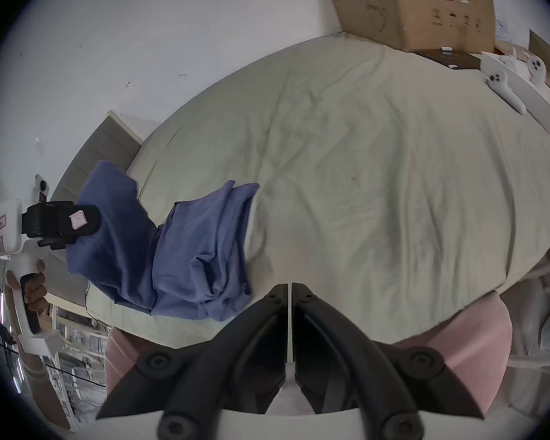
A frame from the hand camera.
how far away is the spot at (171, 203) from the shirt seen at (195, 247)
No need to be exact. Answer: My estimate is 20 centimeters.
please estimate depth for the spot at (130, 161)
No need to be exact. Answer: Estimated at 96 centimeters.
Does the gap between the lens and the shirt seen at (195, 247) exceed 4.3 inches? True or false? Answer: true
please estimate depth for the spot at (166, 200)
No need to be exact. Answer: The spot at (166, 200) sits about 39 centimeters away.
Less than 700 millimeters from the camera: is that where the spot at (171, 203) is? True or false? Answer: true
